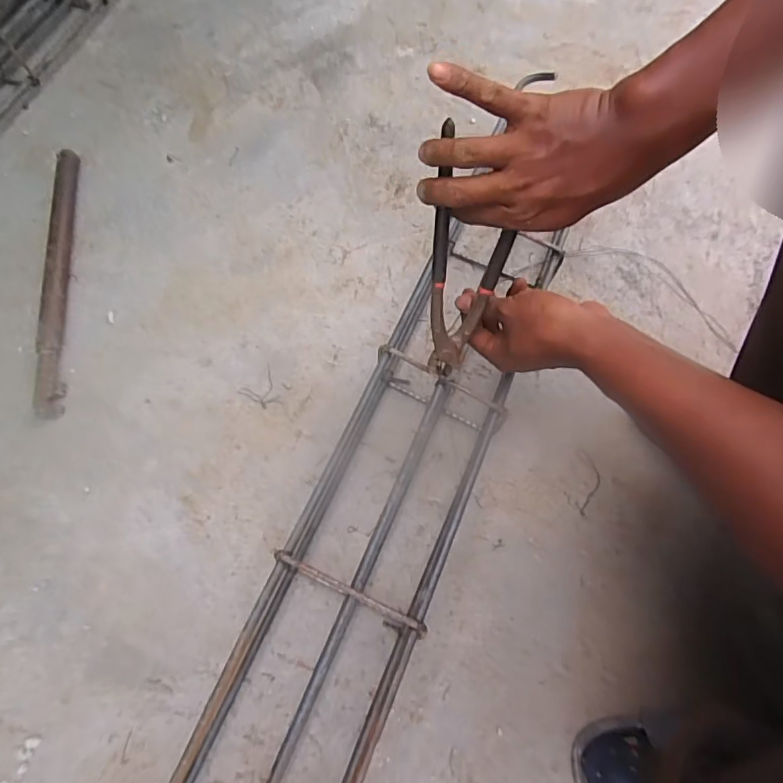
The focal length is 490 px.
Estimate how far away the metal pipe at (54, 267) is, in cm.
63.5
